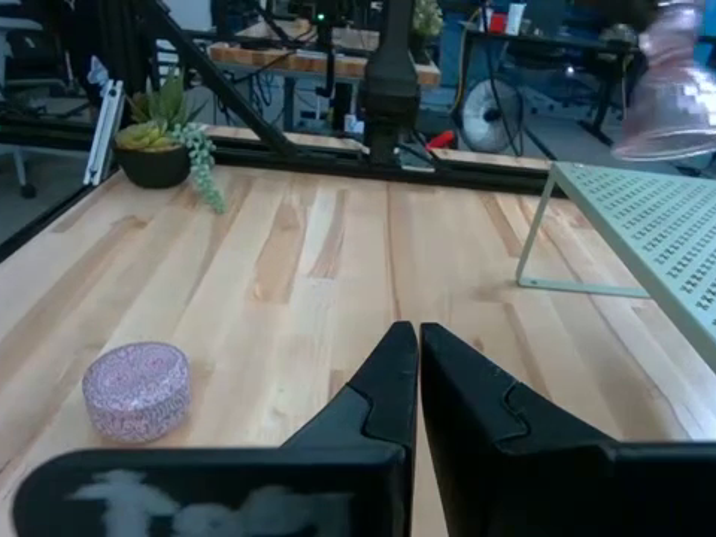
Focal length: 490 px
What's the z-distance of the point at 328,185 from the camera?
a) 134.9 cm
b) 69.5 cm
b) 69.5 cm
Camera distance of the point at 46,233?
a) 24.6 cm
b) 52.0 cm
b) 52.0 cm
Verify: the point at 88,263 has smaller depth from the camera than the point at 129,136.
a) Yes
b) No
a) Yes
Which is farther out, the point at 518,133 or the point at 126,267?
a) the point at 126,267
b) the point at 518,133
b) the point at 518,133
Give the depth of the point at 166,191 relative to the camera.
a) 62.8 cm
b) 157.6 cm
c) 249.5 cm
d) 99.5 cm
a) 62.8 cm
